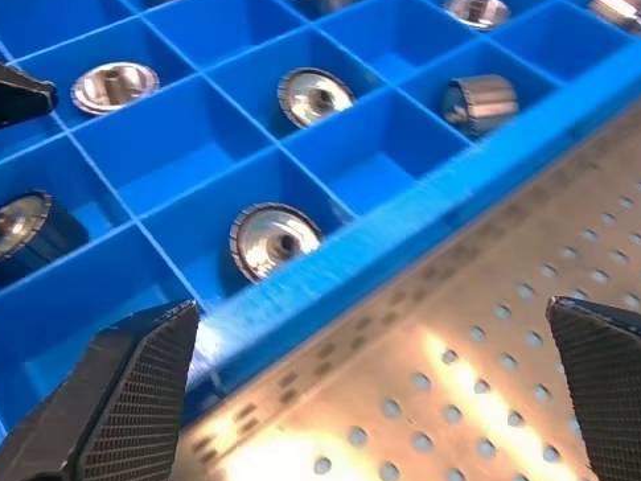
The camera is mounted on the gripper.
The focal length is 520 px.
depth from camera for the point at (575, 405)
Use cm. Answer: 9.4 centimeters.
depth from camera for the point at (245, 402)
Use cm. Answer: 17.7 centimeters.
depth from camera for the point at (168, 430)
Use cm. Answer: 8.3 centimeters.
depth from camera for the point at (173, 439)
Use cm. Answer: 8.6 centimeters.
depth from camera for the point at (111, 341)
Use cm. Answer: 7.6 centimeters.
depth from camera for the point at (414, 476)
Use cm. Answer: 17.3 centimeters.
